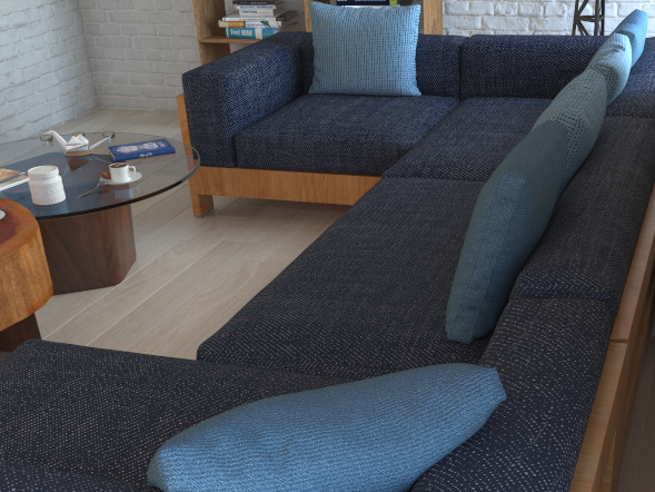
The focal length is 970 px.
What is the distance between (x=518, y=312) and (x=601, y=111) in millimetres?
1248

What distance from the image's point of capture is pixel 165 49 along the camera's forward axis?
6317 millimetres

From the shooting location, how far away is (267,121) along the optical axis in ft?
14.2

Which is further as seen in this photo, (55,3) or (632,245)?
(55,3)

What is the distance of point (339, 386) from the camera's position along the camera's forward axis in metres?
1.54

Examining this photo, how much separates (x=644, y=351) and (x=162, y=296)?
180 centimetres

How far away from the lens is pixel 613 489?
2.01m

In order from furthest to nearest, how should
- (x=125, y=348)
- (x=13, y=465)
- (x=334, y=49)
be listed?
1. (x=334, y=49)
2. (x=125, y=348)
3. (x=13, y=465)

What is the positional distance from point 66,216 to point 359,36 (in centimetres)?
182

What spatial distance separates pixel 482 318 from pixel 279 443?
37.1 inches

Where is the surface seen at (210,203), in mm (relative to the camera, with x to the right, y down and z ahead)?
(-526, -184, 4564)

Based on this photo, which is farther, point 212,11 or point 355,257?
point 212,11

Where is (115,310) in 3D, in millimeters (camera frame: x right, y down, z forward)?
(-766, 238, 3600)

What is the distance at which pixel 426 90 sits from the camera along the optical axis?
4.70 m

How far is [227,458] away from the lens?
4.42ft

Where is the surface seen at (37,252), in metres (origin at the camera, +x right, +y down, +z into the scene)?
(-0.87, 0.03, 3.04)

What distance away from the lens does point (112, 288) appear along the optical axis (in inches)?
149

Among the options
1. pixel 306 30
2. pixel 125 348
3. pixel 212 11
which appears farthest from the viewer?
pixel 212 11

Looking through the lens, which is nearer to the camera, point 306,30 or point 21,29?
point 306,30

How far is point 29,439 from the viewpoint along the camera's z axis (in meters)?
1.97

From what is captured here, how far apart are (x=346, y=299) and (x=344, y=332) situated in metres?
0.17

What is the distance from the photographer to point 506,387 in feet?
5.22

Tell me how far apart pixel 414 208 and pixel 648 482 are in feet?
3.85
